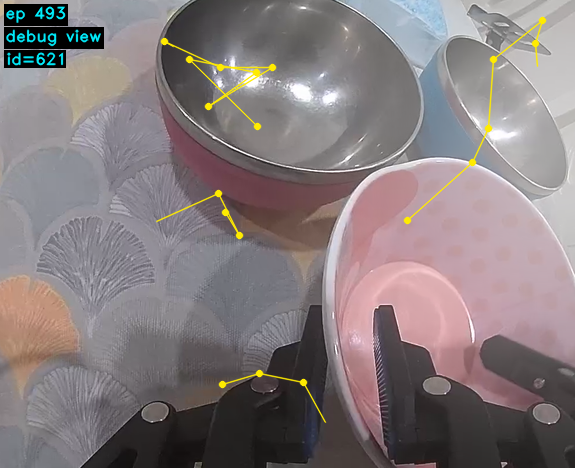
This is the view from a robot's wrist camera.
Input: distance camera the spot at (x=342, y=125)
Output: ~17 cm
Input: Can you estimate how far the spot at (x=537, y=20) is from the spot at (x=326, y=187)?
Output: ~51 cm
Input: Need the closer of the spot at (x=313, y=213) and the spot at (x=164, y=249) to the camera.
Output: The spot at (x=164, y=249)
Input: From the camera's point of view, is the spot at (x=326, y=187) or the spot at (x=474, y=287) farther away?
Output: The spot at (x=474, y=287)
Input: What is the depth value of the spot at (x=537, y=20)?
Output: ~36 cm
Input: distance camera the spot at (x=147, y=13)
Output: ~20 cm
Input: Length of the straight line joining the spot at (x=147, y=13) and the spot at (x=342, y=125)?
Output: ~16 cm
